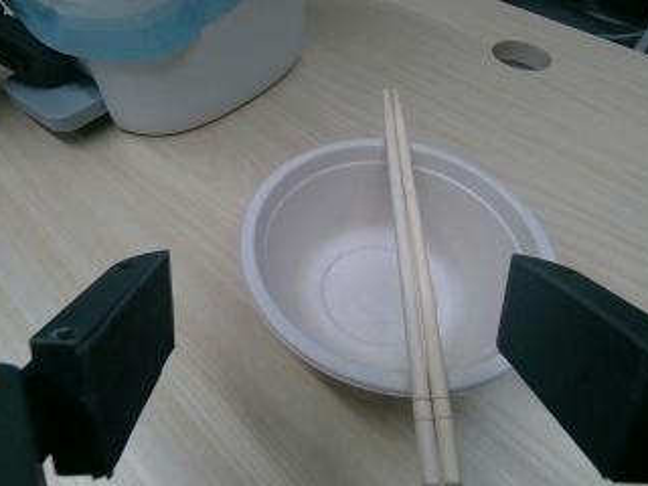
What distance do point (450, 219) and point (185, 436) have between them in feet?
0.52

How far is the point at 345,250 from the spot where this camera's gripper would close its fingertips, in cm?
12.4

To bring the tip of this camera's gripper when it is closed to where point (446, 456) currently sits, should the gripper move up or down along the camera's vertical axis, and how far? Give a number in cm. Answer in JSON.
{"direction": "down", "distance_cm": 5.6}

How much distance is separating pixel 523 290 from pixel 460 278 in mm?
132

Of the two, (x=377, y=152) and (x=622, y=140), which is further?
(x=622, y=140)

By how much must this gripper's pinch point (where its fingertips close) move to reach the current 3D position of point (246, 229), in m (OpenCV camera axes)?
(-0.034, -0.012, 0.071)

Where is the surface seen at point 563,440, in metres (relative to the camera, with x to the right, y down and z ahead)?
(0.098, 0.081, 0.186)

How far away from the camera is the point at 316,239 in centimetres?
22.8

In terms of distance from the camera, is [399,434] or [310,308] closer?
[399,434]

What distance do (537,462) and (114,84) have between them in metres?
0.28

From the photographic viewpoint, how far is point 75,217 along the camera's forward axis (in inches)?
9.33

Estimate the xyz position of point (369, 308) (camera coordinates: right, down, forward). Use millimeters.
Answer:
(22, 32, 216)

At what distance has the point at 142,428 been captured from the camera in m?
0.17

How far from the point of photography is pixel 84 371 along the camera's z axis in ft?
0.20

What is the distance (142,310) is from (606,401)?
8.1cm

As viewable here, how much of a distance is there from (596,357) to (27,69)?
1.029 feet

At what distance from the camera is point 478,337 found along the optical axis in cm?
19.0

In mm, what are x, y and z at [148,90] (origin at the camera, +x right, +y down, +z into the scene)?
(-104, -90, 252)

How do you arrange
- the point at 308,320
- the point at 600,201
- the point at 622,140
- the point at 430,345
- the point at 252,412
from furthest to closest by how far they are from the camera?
1. the point at 622,140
2. the point at 600,201
3. the point at 308,320
4. the point at 252,412
5. the point at 430,345

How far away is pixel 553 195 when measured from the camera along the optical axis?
0.28 meters

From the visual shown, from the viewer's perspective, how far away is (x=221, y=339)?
0.20 m

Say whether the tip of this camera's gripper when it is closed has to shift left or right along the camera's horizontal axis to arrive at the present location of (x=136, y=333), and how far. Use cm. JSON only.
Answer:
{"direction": "left", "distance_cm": 3.4}

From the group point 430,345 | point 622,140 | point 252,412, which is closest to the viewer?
point 430,345

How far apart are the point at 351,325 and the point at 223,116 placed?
0.18 m

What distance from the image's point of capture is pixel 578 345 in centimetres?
8.1

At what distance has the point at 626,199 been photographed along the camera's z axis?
0.922 ft

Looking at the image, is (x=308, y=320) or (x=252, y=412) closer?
(x=252, y=412)
